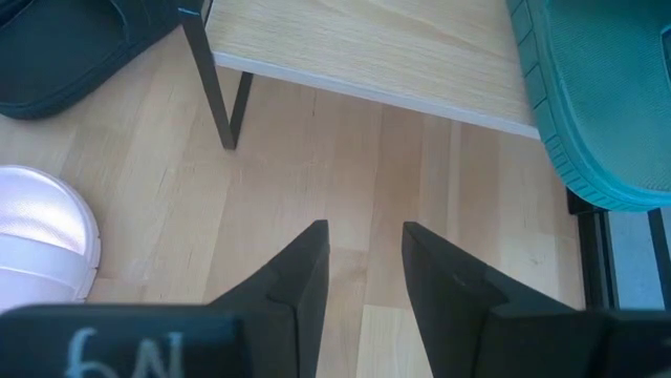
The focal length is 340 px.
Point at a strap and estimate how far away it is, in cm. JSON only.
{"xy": [34, 257], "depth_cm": 23.6}
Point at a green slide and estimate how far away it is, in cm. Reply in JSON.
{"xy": [592, 42], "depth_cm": 22.5}
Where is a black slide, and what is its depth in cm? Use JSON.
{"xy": [70, 40], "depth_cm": 31.4}
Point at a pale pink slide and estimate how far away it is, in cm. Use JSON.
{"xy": [49, 240], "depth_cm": 25.9}
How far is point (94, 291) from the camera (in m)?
0.276
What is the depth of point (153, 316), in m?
0.034
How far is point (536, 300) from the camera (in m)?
0.063
